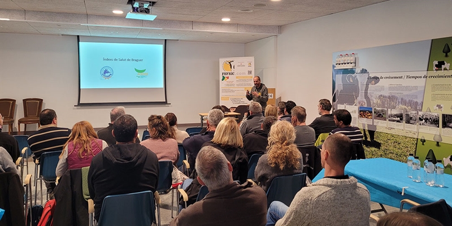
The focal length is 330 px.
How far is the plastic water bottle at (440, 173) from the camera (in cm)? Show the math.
Endpoints: (439, 160), (439, 187)
Physical size ≈ 21.7 cm
Size in pixels = 187 − 160 = 27 px
Distance from the camera = focal length × physical size / size in pixels = 330 × 21.7 / 27 = 265.2 cm
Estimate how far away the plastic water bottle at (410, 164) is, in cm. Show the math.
Endpoints: (411, 153), (408, 177)
Physical size ≈ 21.5 cm
Size in pixels = √((411 − 408)² + (177 − 153)²) = 24 px
Distance from the camera = focal length × physical size / size in pixels = 330 × 21.5 / 24 = 295.6 cm
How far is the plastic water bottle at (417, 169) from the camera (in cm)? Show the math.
Endpoints: (416, 156), (416, 182)
Physical size ≈ 22.2 cm
Size in pixels = 182 − 156 = 26 px
Distance from the camera = focal length × physical size / size in pixels = 330 × 22.2 / 26 = 281.8 cm
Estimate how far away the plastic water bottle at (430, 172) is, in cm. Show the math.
Endpoints: (429, 158), (429, 186)
Physical size ≈ 22.2 cm
Size in pixels = 186 − 158 = 28 px
Distance from the camera = focal length × physical size / size in pixels = 330 × 22.2 / 28 = 261.6 cm
